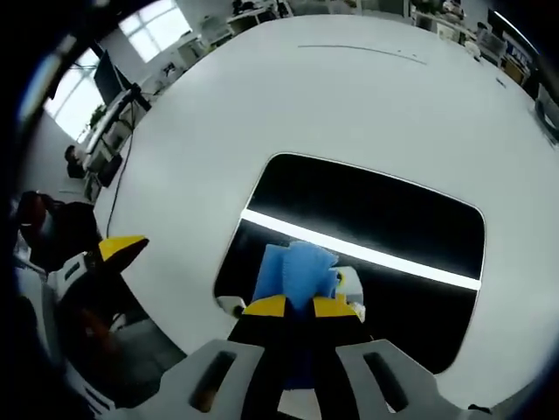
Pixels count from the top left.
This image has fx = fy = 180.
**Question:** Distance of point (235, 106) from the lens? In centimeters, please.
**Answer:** 24.6 cm

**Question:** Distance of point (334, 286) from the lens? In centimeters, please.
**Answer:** 11.1 cm

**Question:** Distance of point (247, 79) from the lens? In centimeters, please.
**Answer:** 27.7 cm

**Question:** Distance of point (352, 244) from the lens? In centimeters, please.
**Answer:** 13.5 cm

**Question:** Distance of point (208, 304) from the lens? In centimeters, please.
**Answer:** 14.9 cm

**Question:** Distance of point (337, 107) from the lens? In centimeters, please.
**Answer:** 19.5 cm

